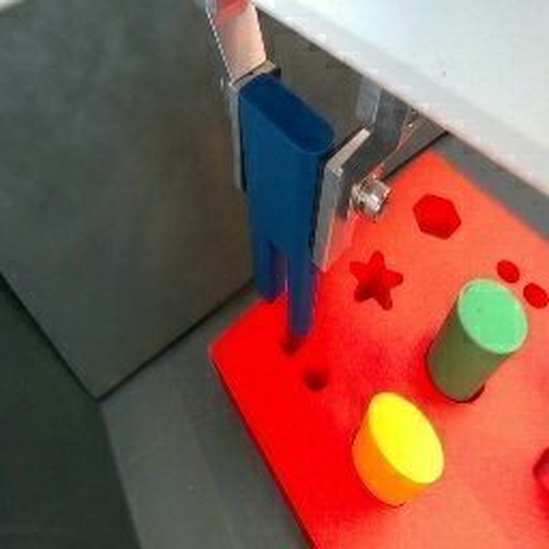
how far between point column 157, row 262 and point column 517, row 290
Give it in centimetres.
26.4
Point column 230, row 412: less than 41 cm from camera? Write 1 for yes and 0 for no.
1
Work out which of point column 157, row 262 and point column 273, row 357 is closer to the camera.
point column 273, row 357
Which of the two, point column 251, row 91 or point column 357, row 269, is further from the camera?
point column 357, row 269
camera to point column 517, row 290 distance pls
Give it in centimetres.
22.9
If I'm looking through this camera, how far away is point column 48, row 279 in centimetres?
24.1
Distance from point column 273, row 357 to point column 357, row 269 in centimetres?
8.0
